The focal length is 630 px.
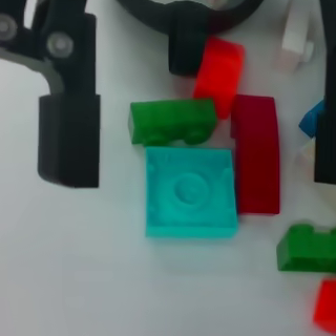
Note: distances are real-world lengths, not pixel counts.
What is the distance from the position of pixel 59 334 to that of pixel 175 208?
0.06 meters

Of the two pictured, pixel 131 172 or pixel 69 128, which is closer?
pixel 69 128

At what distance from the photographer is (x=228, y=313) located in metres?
0.22

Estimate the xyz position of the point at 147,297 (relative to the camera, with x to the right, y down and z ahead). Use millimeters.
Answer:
(-7, 44, 218)

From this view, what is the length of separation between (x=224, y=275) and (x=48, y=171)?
0.10 meters

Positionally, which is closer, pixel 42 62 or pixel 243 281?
pixel 42 62

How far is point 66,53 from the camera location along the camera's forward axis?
0.445 ft

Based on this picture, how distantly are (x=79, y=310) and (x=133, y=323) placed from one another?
18 millimetres

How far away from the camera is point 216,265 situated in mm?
225

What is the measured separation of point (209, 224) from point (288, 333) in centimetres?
4.6

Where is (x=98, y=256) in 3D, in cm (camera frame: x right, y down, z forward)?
(-2.4, 3.0, 22.2)

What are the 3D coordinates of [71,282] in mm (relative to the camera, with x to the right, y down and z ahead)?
(-32, 38, 217)

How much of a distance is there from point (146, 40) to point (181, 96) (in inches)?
1.18

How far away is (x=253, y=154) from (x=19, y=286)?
0.307 ft

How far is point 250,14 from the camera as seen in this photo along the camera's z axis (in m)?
0.26

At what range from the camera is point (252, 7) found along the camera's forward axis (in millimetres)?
257

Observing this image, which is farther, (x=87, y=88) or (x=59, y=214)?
(x=59, y=214)

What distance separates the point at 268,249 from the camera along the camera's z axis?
23.0cm

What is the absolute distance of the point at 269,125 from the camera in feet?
0.79

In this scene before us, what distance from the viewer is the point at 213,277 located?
0.732ft

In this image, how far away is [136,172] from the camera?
0.24 m
